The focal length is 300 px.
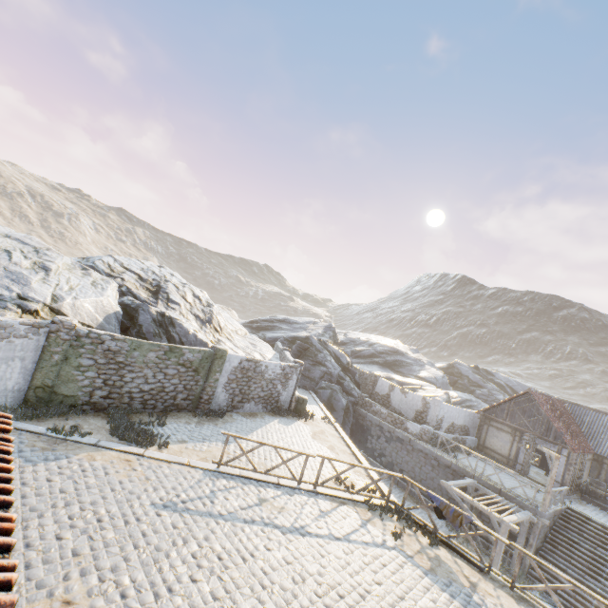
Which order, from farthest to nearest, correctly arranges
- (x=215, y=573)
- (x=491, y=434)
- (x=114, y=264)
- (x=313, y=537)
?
(x=491, y=434), (x=114, y=264), (x=313, y=537), (x=215, y=573)

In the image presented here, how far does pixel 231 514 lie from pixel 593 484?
25.9 m

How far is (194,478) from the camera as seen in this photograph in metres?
9.41

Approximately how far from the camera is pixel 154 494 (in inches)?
322

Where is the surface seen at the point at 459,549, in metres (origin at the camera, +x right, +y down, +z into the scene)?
(5.01, 7.91, 9.80)

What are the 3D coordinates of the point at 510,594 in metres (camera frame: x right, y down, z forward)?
(5.88, 8.26, 8.65)

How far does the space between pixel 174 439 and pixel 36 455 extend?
4065 millimetres

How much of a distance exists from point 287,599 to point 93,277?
15331 mm

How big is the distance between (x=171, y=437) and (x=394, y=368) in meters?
30.6

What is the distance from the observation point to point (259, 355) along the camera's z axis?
23594 mm

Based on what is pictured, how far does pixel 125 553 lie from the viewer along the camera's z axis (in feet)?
20.4

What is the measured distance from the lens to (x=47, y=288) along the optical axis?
11.8m

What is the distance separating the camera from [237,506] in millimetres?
8727

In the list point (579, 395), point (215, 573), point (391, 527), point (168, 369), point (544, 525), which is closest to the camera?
point (215, 573)

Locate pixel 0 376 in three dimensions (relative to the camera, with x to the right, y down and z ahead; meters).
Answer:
(-9.49, 2.27, 9.51)

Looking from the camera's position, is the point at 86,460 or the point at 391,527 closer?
the point at 86,460

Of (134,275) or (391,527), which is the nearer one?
(391,527)

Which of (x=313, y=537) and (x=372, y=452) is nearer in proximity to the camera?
(x=313, y=537)

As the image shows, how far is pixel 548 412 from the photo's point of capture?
68.0 feet

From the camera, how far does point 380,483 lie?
1283 centimetres

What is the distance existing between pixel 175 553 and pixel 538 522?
18.4 meters

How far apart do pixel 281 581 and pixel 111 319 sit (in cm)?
1283

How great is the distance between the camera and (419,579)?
8.08m
